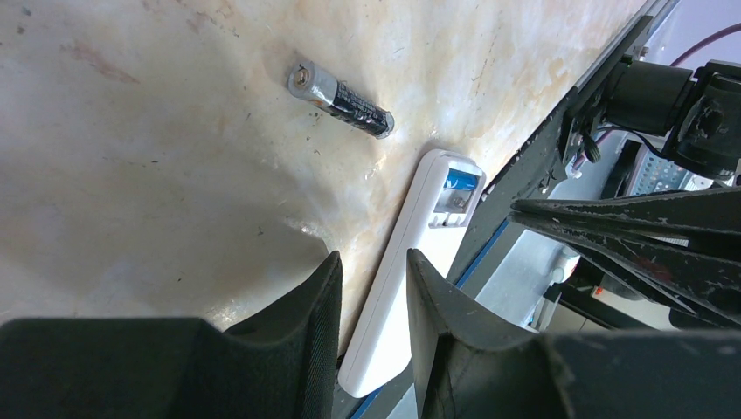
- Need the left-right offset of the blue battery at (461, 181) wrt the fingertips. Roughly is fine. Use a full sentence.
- Measured sideways from the fingers, the position of the blue battery at (461, 181) is 4cm to the right.
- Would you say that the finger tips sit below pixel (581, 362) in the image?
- No.
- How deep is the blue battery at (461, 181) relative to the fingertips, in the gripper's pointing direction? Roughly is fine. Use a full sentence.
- Along the tool axis, the blue battery at (461, 181) sits beyond the tool tip by 5cm.
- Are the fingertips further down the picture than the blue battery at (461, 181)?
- Yes.
